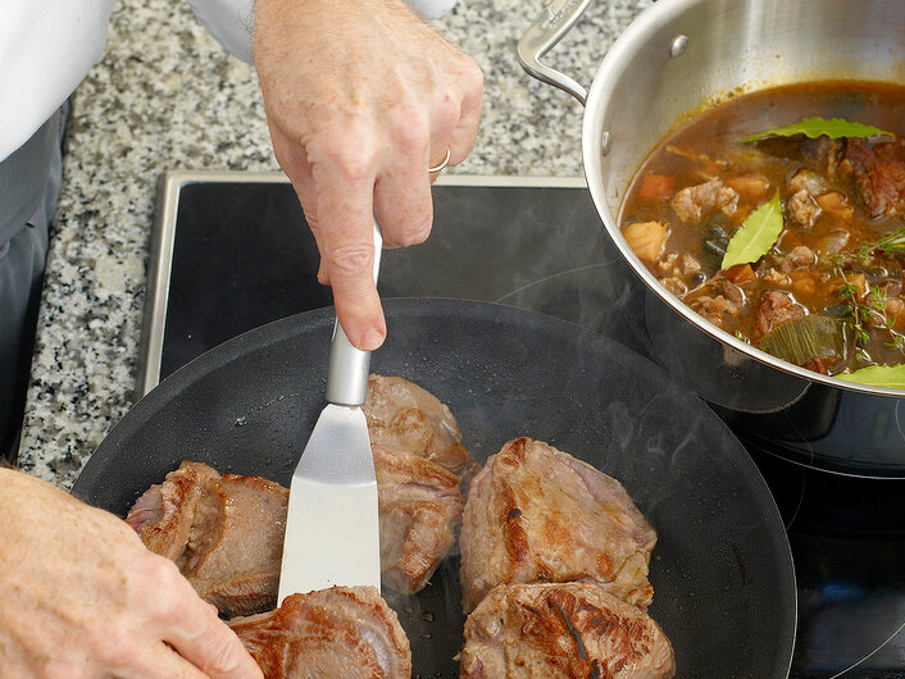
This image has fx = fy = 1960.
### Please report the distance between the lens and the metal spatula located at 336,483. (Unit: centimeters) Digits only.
87.2

